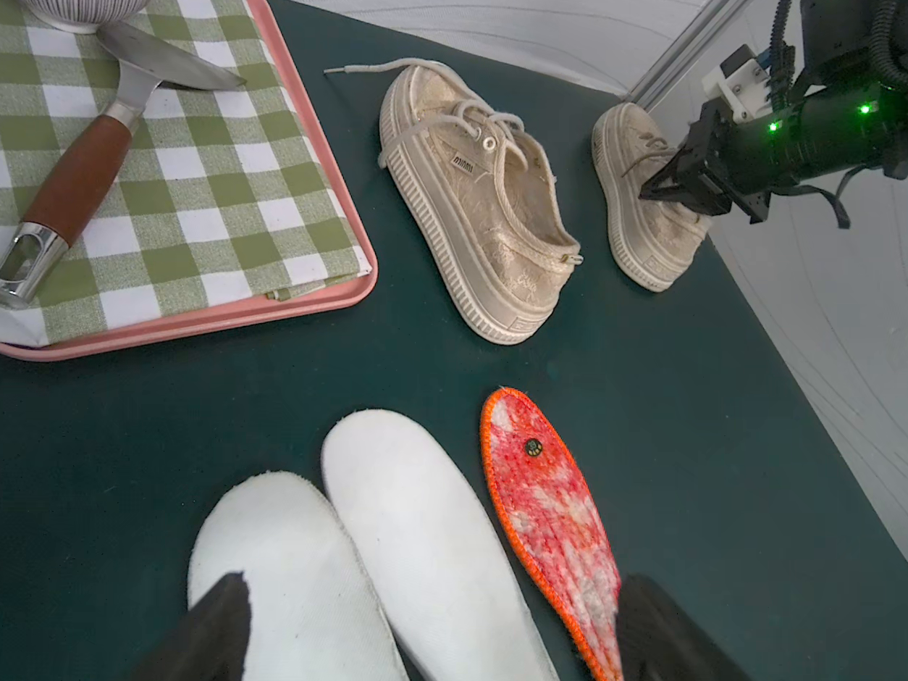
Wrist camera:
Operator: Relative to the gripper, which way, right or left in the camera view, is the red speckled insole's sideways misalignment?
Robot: right
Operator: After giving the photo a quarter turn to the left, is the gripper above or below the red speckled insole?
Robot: below
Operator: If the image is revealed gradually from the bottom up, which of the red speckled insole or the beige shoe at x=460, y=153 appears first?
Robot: the red speckled insole
